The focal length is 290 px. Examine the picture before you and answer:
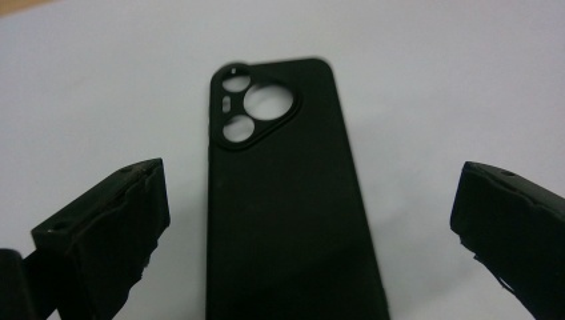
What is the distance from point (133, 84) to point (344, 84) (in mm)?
141

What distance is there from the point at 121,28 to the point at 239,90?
4.65 inches

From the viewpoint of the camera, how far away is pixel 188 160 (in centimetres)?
16.7

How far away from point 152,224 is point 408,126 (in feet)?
0.482

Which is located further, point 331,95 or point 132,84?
point 132,84

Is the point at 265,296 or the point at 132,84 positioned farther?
the point at 132,84

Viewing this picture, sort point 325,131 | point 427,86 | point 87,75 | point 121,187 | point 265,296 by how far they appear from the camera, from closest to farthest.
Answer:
point 121,187 → point 265,296 → point 325,131 → point 427,86 → point 87,75

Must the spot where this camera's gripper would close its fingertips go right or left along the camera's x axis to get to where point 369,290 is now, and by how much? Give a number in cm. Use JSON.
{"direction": "right", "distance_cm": 2.8}

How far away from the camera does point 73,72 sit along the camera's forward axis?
20.4 centimetres

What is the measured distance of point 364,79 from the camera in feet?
0.613

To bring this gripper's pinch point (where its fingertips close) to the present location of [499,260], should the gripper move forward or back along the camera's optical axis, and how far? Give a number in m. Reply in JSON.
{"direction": "back", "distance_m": 0.039}

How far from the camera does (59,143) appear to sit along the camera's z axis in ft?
0.583

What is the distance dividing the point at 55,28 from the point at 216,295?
242mm

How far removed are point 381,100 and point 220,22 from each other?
0.439 feet

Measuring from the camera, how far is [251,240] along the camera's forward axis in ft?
0.444

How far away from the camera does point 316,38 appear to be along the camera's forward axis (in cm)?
20.5

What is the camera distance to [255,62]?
7.81 inches

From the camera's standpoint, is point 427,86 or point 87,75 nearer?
point 427,86

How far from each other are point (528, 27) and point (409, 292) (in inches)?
7.92

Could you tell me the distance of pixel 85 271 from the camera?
5.7cm

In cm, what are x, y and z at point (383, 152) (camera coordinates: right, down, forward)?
(5.7, -0.4, 16.3)

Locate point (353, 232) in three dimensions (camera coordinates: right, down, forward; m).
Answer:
(0.033, 0.034, 0.135)

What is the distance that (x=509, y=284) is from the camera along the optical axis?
72 mm

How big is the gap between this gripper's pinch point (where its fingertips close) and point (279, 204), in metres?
0.034

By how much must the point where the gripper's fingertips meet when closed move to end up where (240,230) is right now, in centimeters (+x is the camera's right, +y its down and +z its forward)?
(-3.0, 2.6, 2.4)

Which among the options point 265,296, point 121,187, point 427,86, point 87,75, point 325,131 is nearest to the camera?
point 121,187

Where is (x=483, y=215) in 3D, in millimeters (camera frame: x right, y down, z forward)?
(54, 15, 78)
